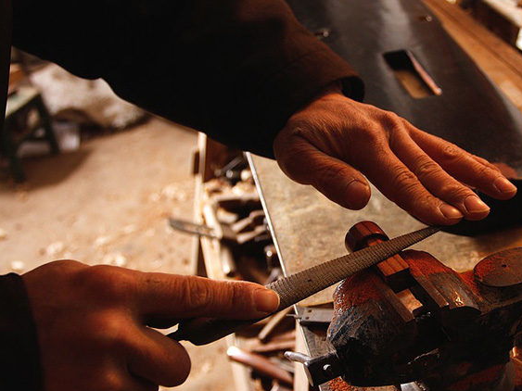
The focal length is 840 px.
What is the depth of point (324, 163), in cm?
67.3
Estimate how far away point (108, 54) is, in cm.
71.9
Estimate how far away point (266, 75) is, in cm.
71.8
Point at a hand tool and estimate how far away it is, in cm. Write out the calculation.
Position in the image: (303, 285)
Opposite edges: (175, 339), (440, 226)
Span in the image = sqrt((440 - 175)^2 + (339 - 226)^2) = 288 px
Physical span ≈ 19.5 cm
Distance from the camera = focal length * physical span / span in the image = 840 * 19.5 / 288 = 56.9 cm
